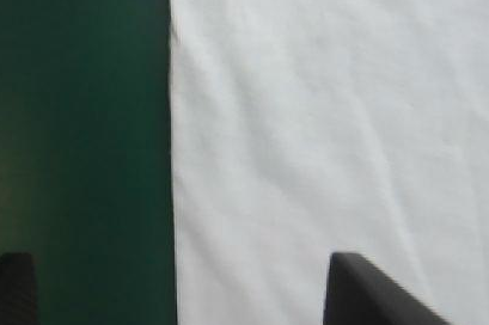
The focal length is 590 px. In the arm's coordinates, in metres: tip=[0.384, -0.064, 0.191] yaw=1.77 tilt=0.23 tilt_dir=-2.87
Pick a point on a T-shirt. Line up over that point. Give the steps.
T-shirt: at (376, 97)
Spot straight below the gripper: (187, 184)
Gap right in the picture ~ 0.070 m
Gap up in the picture ~ 0.032 m
Picture right, in the arm's axes = (cos(yaw), sin(yaw)) = (cos(1.77), sin(1.77)) = (-0.198, 0.980)
Picture up, in the arm's axes = (-sin(yaw), cos(yaw)) = (-0.980, -0.198)
Move = gap right * picture right + gap up * picture up = 0.070 * (-0.198, 0.980) + 0.032 * (-0.980, -0.198) = (-0.045, 0.062) m
Goal = tip + move = (0.384, -0.064) + (-0.045, 0.062) = (0.339, -0.002) m
Distance to move = sqrt((-0.045)**2 + 0.062**2) = 0.077 m
Already lined up (within 0.02 m)? 0.077 >= 0.02, so no
